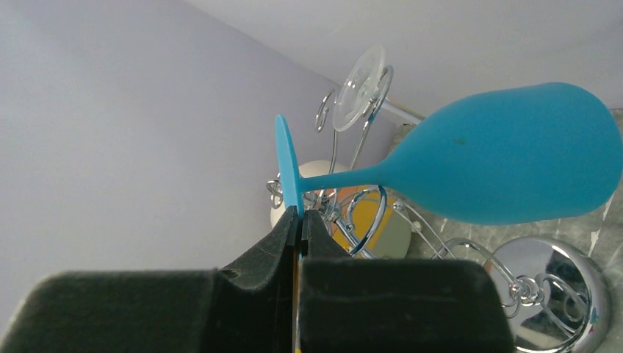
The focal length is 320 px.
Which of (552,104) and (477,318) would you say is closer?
(477,318)

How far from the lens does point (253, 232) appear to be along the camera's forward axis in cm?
77.0

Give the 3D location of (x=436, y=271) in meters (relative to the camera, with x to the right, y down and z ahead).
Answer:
(0.012, 0.010, 0.033)

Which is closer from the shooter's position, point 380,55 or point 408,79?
point 380,55

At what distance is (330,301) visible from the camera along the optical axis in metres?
0.031

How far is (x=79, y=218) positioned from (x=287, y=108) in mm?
496

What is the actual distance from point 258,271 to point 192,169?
0.686 m

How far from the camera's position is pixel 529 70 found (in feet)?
1.373

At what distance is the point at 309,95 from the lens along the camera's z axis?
0.784m

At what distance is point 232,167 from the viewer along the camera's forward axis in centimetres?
73.7

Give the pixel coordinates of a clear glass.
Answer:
(359,86)

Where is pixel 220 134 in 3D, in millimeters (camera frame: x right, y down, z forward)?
(-219, -91, 721)

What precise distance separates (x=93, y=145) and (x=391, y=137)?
685 mm

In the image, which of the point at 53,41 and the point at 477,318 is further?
the point at 53,41

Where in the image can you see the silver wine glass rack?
(369, 210)

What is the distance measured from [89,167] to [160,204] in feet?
0.500

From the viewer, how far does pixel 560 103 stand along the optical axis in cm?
16.6

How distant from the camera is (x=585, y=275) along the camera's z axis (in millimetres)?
341

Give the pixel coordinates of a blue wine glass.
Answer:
(506,158)

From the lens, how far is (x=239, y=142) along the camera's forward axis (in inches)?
29.05
